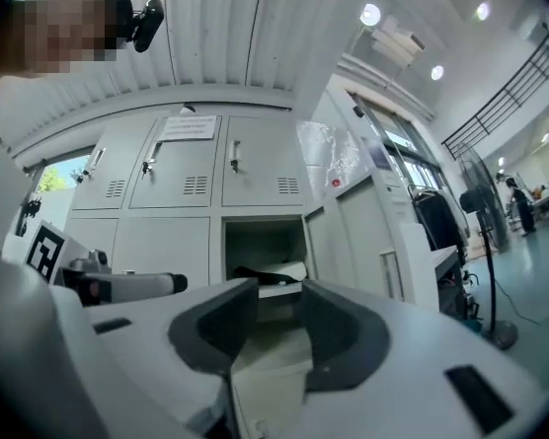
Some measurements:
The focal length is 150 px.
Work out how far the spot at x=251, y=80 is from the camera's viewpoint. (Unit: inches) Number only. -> 45.6
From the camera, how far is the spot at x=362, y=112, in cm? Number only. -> 163.9
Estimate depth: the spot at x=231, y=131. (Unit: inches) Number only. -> 20.0
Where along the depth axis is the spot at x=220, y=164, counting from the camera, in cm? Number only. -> 45.4
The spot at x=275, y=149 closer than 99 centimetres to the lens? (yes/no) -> yes
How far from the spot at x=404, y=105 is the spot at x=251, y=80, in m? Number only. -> 5.065
